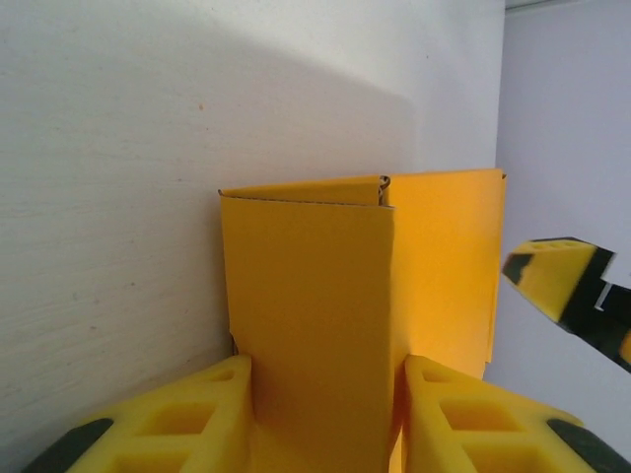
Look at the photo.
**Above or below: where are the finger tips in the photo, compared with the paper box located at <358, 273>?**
below

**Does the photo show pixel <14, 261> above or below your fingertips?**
above

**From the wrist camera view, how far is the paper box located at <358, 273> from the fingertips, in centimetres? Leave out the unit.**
3.5

